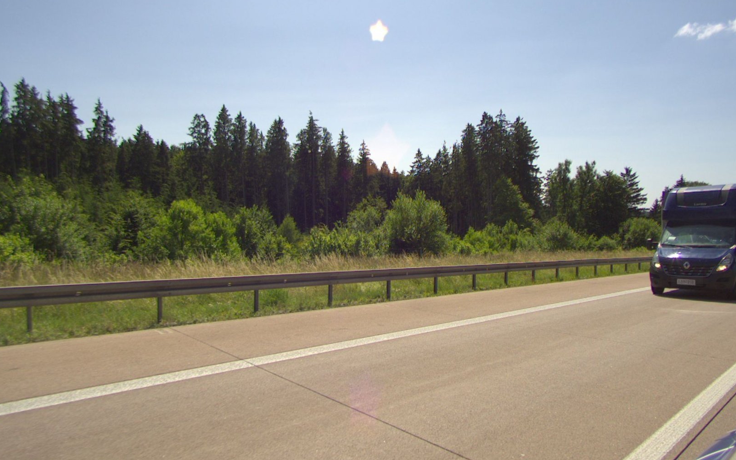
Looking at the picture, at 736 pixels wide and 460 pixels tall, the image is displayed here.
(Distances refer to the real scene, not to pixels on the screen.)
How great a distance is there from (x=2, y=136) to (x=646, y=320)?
9682 centimetres

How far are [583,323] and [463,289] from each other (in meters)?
5.79

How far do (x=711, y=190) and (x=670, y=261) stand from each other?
2477 millimetres

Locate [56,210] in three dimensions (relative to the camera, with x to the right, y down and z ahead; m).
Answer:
(-17.05, -1.06, 23.82)

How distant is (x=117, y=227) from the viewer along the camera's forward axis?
95.4 ft

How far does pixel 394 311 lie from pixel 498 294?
4636mm

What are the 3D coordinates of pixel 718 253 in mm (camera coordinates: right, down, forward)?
(9503, 626, 12918)

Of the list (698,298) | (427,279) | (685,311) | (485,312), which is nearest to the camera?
(485,312)

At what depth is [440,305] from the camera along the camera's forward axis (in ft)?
34.3

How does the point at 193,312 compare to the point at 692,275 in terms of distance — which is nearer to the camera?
the point at 193,312

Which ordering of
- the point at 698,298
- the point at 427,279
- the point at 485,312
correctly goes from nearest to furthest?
the point at 485,312
the point at 698,298
the point at 427,279

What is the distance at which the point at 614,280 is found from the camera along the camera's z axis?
59.6 ft

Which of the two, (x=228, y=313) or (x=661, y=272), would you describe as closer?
(x=228, y=313)

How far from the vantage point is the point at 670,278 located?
527 inches

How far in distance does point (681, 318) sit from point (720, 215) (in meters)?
6.51

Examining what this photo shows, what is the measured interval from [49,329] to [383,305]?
21.0ft

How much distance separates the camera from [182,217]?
28.9m

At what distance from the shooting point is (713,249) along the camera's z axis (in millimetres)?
13143

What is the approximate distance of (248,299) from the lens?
9810mm

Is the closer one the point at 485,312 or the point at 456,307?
the point at 485,312

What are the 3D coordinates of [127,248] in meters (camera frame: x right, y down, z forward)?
(-15.97, 1.14, 29.04)

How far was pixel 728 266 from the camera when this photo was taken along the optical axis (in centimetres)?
1276

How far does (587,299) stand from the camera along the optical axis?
39.9 ft
